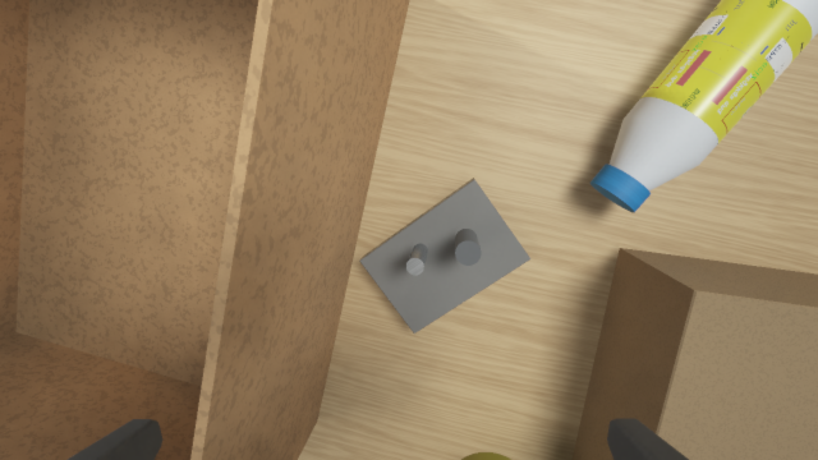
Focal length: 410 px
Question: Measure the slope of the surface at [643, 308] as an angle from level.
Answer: 90 deg

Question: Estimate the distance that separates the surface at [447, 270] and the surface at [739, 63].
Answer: 18.6 centimeters

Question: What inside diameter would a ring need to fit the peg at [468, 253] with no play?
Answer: 1.4 centimeters

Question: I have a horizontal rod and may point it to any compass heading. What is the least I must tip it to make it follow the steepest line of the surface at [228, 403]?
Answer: 90 deg

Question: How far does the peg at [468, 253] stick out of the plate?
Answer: 3.7 centimeters

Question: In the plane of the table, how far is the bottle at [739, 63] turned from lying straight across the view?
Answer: 54 deg

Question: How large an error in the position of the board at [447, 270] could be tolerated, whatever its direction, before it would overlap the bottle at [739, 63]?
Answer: 5.4 centimeters

